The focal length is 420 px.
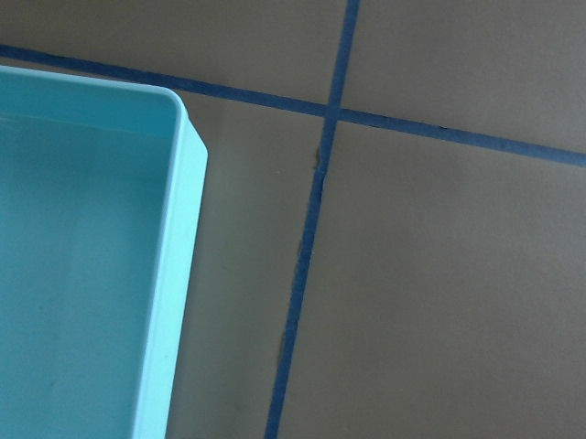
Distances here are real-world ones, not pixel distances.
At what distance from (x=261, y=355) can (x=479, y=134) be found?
9.74 inches

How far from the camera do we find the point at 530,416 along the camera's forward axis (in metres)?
0.330

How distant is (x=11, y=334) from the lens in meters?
0.340

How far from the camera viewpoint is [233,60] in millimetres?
345

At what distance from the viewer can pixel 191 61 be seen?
346 mm

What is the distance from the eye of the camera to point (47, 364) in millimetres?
339

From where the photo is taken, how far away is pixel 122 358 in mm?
336

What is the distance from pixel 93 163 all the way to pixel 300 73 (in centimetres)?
18.3

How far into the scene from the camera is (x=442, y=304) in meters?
0.335

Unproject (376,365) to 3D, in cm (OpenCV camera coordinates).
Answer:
(6.5, 11.7, 33.5)

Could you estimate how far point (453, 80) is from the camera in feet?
1.113

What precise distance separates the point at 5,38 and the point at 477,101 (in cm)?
39.1

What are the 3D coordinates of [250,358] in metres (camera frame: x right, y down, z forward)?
(-0.035, 0.112, 0.338)

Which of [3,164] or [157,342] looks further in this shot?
[3,164]

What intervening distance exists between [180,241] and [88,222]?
10.7cm

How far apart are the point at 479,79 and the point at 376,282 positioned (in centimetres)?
18.2

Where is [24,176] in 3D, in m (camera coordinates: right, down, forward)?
(-0.220, -0.034, 0.345)

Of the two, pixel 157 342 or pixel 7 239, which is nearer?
pixel 157 342

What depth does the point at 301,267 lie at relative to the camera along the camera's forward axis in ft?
1.111

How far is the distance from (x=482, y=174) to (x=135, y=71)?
11.52 inches
